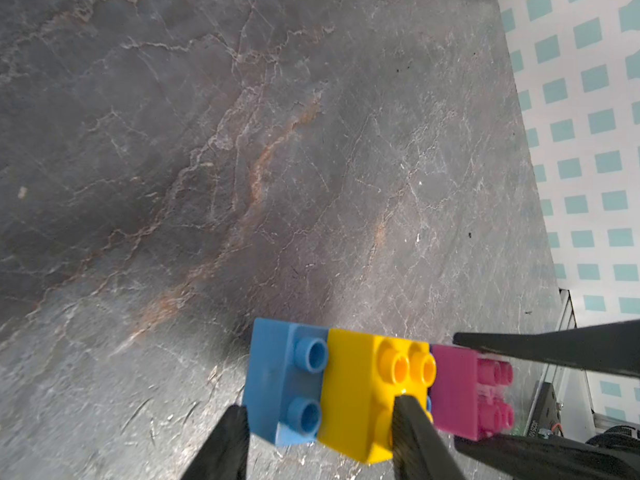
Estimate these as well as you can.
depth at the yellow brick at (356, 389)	100 millimeters
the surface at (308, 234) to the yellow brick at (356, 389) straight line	124 millimeters
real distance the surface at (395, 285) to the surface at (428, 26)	248 millimeters
